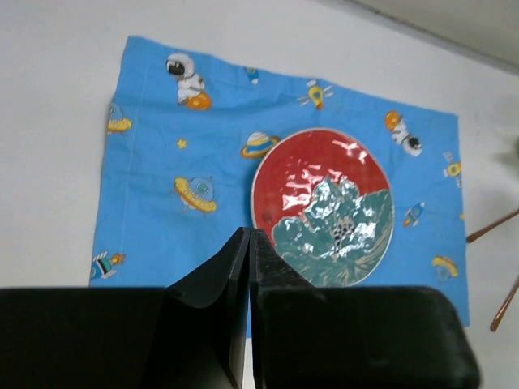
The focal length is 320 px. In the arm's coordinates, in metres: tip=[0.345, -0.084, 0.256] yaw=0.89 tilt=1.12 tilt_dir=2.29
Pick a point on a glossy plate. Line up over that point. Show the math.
Glossy plate: at (323, 206)
Where the gripper would land: (191, 251)
Error right in the picture ≈ 0.175 m
Error up in the picture ≈ 0.060 m
Picture right, in the arm's axes = (cos(yaw), sin(yaw)) = (cos(0.89), sin(0.89)) = (0.629, 0.777)
Picture up, in the arm's axes = (-sin(yaw), cos(yaw)) = (-0.777, 0.629)
Move = error right · picture right + error up · picture up = 0.175 · (0.629, 0.777) + 0.060 · (-0.777, 0.629) = (0.063, 0.174) m
Target = tip + move = (0.345, -0.084) + (0.063, 0.174) = (0.408, 0.090) m
Distance to move = √(0.063² + 0.174²) = 0.185 m
Lined up before the move (within 0.02 m)? 0.185 ≥ 0.02, so no
